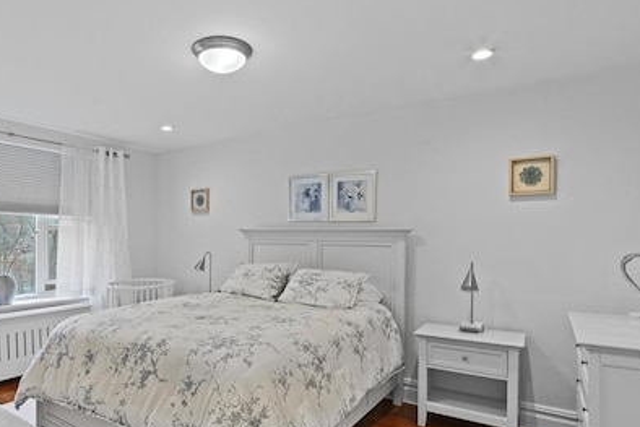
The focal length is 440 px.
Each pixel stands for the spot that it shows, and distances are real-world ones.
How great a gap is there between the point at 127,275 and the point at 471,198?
348cm

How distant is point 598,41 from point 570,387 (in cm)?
209

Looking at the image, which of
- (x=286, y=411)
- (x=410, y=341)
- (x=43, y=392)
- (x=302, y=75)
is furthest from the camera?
(x=410, y=341)

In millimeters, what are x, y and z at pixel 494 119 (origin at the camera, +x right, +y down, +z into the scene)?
(1198, -647, 3369)

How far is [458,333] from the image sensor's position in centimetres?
309

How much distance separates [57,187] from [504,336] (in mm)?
4089

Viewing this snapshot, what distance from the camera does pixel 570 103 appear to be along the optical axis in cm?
316

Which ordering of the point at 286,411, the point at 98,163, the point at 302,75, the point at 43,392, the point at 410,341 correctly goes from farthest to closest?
the point at 98,163 → the point at 410,341 → the point at 302,75 → the point at 43,392 → the point at 286,411

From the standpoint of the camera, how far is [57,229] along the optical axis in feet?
13.3

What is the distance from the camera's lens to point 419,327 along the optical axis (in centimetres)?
350

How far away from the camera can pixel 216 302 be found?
3.28 metres

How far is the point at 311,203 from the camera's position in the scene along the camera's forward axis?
4086 mm

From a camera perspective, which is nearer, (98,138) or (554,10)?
(554,10)

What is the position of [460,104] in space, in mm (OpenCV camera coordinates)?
(1000, -784, 3487)

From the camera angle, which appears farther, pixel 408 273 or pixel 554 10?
pixel 408 273

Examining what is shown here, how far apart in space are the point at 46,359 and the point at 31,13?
5.99 ft

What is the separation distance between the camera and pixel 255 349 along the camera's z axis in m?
2.02

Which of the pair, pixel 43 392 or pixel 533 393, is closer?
pixel 43 392

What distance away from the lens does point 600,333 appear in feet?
7.12

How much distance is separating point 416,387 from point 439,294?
76cm

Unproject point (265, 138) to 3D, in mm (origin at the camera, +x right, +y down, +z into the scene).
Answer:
(-573, -731, 4415)

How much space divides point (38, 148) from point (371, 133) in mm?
3070

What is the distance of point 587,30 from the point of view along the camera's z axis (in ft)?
8.21
